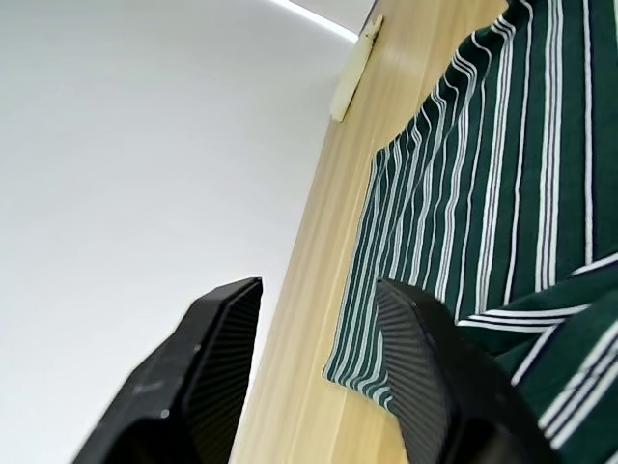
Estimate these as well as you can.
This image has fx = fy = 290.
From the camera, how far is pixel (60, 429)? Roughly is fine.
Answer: 52 cm
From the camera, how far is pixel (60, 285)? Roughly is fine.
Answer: 56 cm
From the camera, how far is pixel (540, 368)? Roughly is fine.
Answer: 11 cm
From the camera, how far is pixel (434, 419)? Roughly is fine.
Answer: 6 cm
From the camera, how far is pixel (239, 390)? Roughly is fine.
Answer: 8 cm
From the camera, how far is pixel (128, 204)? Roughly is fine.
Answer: 62 cm
